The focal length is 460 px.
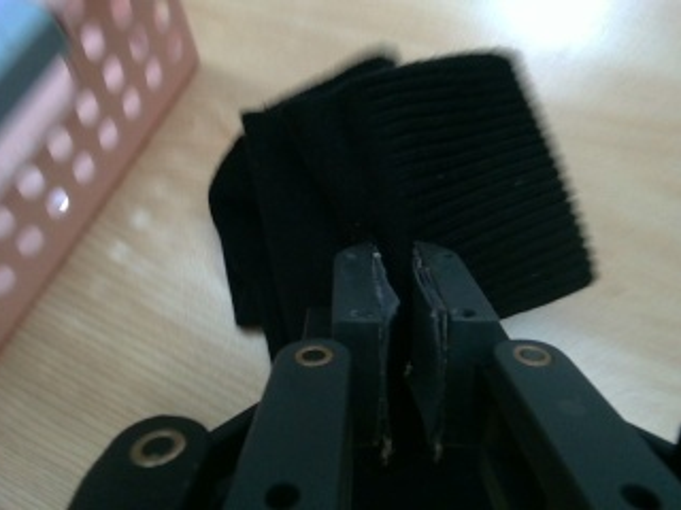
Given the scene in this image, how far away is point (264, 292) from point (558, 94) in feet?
0.50

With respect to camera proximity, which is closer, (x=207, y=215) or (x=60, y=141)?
(x=60, y=141)

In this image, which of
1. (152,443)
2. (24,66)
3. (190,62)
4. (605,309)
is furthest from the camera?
(190,62)

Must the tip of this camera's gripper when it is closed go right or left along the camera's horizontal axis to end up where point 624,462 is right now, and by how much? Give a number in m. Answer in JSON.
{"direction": "right", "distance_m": 0.018}

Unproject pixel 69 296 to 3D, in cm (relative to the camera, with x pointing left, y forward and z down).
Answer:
(9.9, 17.2, 1.5)

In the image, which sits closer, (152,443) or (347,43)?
(152,443)

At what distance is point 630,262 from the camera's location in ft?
0.57

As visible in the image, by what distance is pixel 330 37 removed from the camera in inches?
8.25

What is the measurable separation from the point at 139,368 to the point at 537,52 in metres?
0.21

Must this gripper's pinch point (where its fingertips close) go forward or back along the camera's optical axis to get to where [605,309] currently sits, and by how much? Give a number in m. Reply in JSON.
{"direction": "forward", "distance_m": 0.057}

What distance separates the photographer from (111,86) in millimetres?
159

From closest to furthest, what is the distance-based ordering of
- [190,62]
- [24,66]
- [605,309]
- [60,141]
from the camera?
[24,66] < [60,141] < [605,309] < [190,62]

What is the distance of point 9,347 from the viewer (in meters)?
0.17

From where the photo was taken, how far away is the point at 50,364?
0.16m

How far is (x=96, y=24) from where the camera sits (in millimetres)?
141

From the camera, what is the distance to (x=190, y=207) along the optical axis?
183mm

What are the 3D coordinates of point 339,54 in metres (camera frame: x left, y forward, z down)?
(0.000, 0.207, -0.090)

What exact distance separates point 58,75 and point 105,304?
7.9 centimetres

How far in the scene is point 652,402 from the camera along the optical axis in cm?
15.8

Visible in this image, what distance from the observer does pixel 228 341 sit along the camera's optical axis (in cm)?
16.6

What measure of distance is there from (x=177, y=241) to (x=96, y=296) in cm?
3.5

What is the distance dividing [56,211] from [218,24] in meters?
0.11

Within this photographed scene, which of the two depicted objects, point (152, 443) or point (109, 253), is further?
point (109, 253)

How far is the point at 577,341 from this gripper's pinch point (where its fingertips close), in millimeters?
95

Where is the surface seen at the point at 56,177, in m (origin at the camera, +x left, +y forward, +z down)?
(0.093, 0.153, -0.025)

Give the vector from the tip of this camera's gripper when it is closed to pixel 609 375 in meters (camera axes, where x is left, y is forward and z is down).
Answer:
(-0.084, 0.049, 0.036)

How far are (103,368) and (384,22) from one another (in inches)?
7.35
